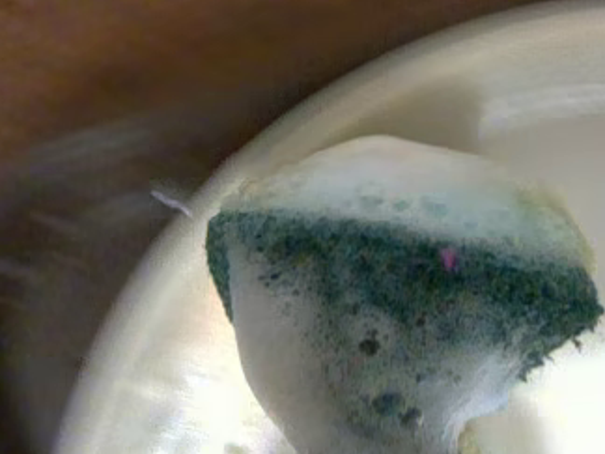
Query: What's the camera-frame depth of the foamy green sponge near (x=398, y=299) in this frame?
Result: About 7.3 cm
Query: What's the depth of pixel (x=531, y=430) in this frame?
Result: About 10.7 cm
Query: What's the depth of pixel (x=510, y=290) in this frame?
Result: About 7.3 cm
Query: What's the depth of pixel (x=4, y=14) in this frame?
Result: About 12.0 cm
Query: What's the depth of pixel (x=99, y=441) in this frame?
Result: About 11.4 cm
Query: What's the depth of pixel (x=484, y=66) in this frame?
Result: About 9.8 cm
